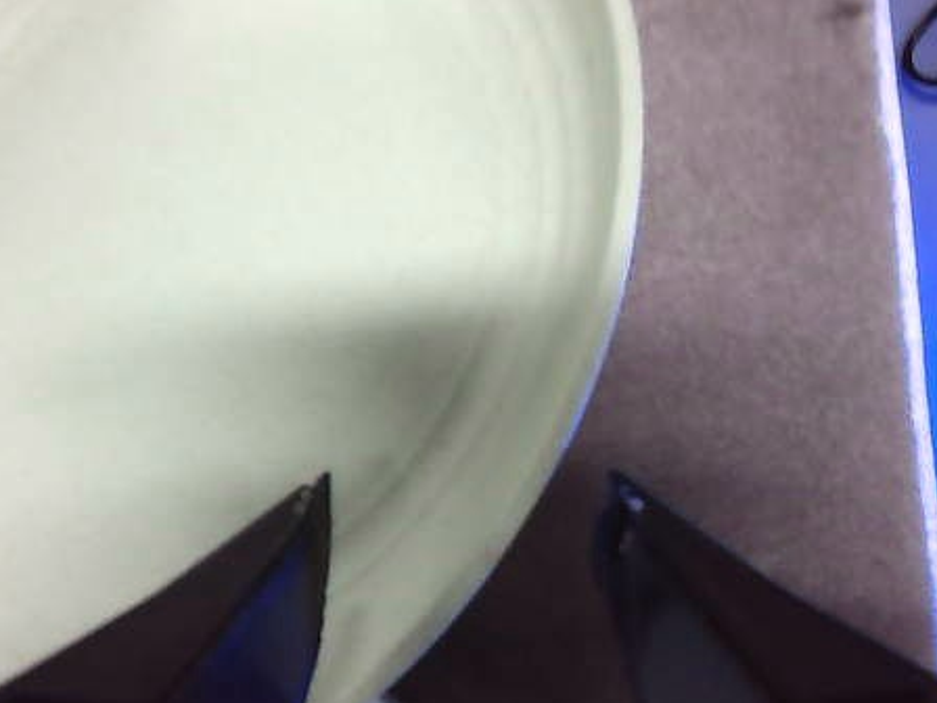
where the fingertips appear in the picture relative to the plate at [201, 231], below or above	below
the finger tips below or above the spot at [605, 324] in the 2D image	below
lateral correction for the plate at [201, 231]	0.059m left
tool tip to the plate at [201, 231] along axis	0.091m
